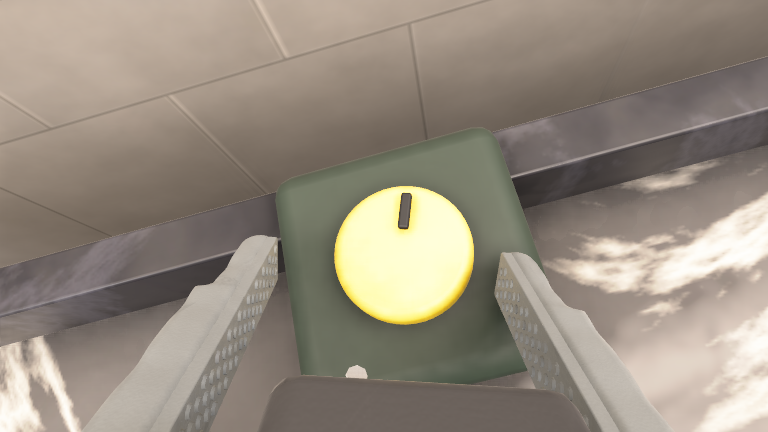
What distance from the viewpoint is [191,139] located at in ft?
2.310

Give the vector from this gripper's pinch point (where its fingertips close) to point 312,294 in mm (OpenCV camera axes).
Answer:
(-29, 13, 16)

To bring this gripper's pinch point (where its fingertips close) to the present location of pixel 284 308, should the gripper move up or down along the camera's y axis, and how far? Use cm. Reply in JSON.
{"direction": "down", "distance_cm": 3.0}

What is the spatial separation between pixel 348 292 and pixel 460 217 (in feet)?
0.161

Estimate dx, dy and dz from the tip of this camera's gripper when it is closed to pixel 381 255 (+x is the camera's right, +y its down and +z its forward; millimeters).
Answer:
(-2, -3, 6)

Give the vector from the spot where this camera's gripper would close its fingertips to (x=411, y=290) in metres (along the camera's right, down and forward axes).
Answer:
(0.008, 0.009, 0.000)

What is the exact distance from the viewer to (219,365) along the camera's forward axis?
0.351 feet

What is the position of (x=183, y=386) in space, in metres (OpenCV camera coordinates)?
(-0.038, 0.033, 0.092)

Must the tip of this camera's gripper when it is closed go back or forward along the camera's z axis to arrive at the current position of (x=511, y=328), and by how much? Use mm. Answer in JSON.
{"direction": "back", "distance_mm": 20}

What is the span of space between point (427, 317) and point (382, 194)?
1.92 inches

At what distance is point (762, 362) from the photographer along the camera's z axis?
0.204 metres

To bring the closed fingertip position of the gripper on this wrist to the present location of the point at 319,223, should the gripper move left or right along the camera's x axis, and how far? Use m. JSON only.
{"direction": "left", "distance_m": 0.028}

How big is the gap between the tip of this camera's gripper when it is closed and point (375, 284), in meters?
0.009

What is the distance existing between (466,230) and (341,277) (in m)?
0.049

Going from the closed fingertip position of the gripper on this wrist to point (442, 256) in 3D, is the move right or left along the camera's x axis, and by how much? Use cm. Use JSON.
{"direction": "right", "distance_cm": 1.9}

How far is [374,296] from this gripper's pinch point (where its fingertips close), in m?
0.012

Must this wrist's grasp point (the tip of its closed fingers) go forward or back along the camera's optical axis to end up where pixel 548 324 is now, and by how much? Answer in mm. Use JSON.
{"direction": "back", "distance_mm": 45}

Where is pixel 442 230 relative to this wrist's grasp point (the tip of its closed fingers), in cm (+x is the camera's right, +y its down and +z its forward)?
(2.0, -1.2, 0.6)

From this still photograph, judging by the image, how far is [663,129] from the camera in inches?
7.85

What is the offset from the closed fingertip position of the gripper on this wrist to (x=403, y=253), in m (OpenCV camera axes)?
(0.006, -0.004, 0.005)
